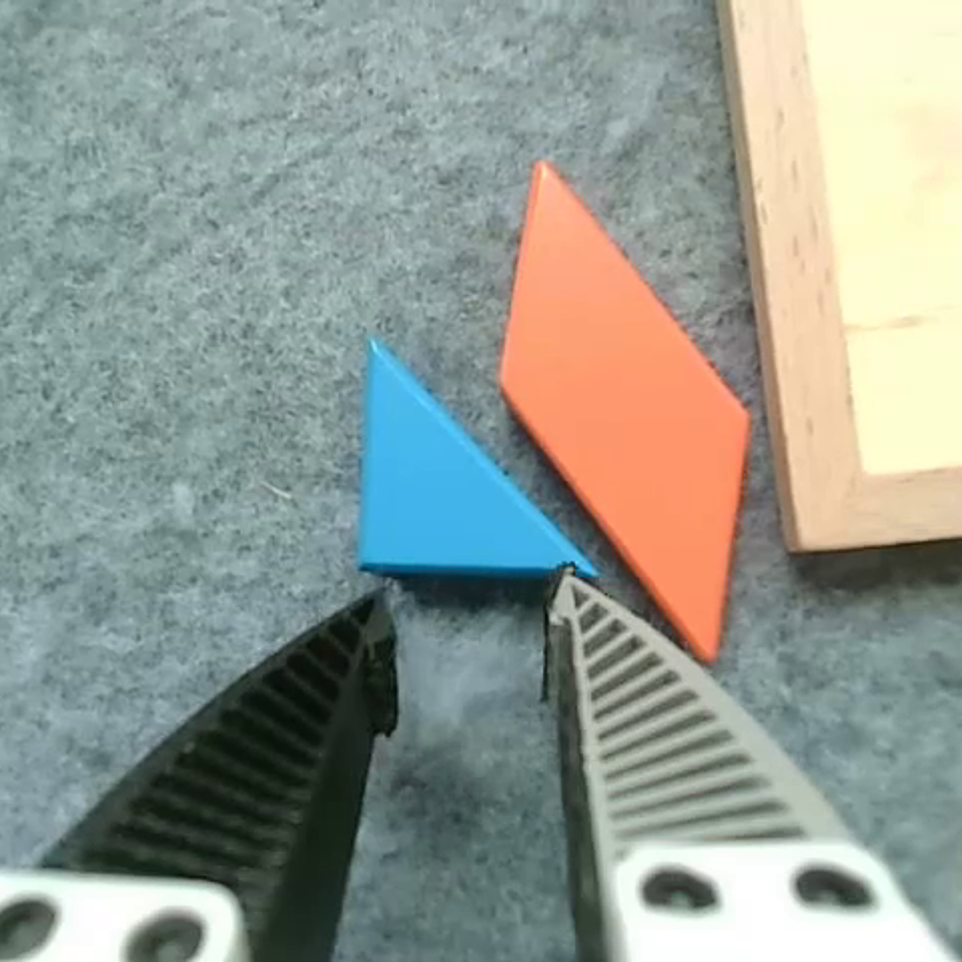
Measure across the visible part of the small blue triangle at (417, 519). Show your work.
True span ~ 2.3 cm
Opposite edges: (365, 569), (484, 456)
Span in the image = sqrt((484 - 365)**2 + (569 - 456)**2) = 164 px
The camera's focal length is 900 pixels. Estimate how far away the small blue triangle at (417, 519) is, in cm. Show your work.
Depth = focal length * true span / span in the image = 900 * 2.3 / 164 = 12.6 cm
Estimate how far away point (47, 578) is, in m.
0.14
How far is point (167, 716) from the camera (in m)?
0.14
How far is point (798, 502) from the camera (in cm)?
12.0
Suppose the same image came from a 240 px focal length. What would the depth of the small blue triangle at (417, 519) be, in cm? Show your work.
Depth = focal length * true span / span in the image = 240 * 2.3 / 164 = 3.4 cm
